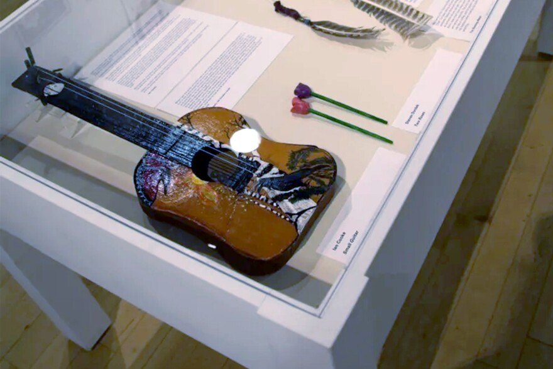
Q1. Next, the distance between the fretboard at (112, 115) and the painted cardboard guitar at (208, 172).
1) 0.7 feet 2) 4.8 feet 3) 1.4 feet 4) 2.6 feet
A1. 1

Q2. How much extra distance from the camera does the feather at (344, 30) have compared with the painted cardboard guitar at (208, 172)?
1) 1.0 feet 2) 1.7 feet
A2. 1

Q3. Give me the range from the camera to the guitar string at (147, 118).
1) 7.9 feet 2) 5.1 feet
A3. 2

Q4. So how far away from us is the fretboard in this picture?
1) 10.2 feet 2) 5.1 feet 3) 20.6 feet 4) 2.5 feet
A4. 2

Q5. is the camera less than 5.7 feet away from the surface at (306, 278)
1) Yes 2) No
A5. 1

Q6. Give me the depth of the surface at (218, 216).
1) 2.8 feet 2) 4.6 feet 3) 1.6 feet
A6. 2

